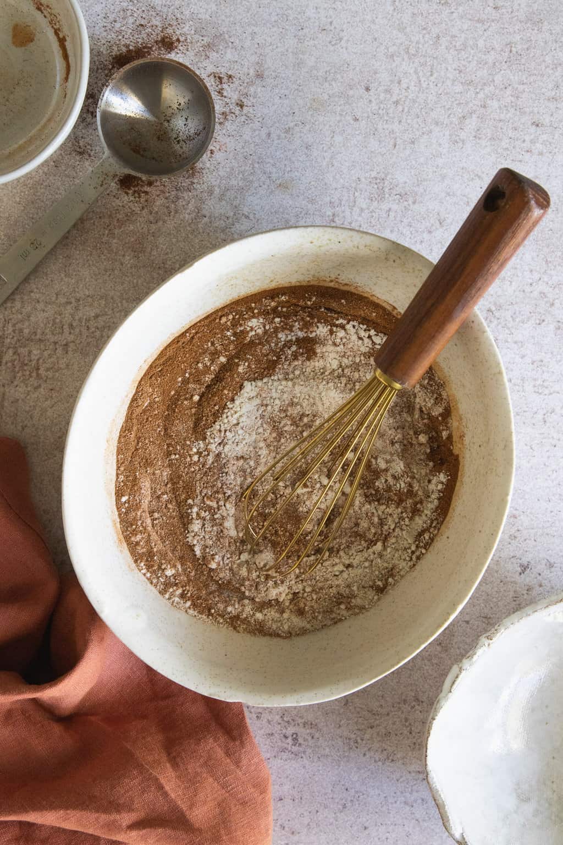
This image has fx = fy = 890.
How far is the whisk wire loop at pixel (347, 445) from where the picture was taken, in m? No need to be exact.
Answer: 0.38
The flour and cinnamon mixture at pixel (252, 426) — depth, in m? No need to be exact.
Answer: 0.39
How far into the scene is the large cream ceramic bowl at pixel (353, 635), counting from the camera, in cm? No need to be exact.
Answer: 38
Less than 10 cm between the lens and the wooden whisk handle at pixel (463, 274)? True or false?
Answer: false
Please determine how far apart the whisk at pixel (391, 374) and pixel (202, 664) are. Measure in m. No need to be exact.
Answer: 0.14
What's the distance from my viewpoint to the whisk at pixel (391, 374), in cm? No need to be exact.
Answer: 32
